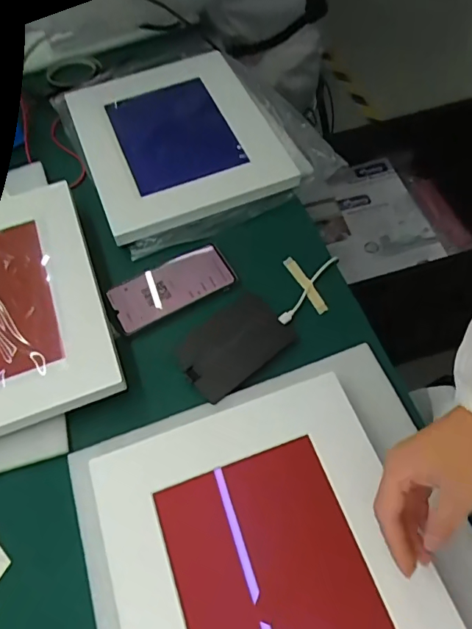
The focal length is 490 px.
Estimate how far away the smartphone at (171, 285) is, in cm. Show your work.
Edges: (116, 314), (225, 259)
Physical span across the view ≈ 14.2 cm
Span in pixels = √((225 - 116)² + (314 - 259)²) = 122 px
Distance = focal length × physical span / span in pixels = 490 × 14.2 / 122 = 57.0 cm
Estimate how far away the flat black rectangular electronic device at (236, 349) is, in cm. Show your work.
Edges: (190, 379), (272, 310)
Physical span across the view ≈ 11.7 cm
Span in pixels = √((272 - 190)² + (379 - 310)²) = 107 px
Distance = focal length × physical span / span in pixels = 490 × 11.7 / 107 = 53.6 cm
